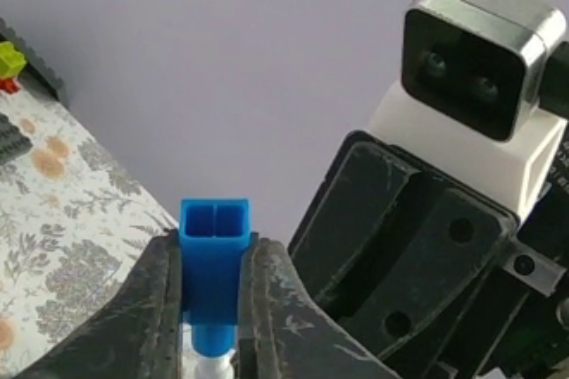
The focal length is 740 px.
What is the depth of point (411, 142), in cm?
24.4
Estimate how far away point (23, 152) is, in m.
0.75
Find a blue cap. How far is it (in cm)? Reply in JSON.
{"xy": [214, 233], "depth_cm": 14.0}
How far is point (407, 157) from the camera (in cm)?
23.9
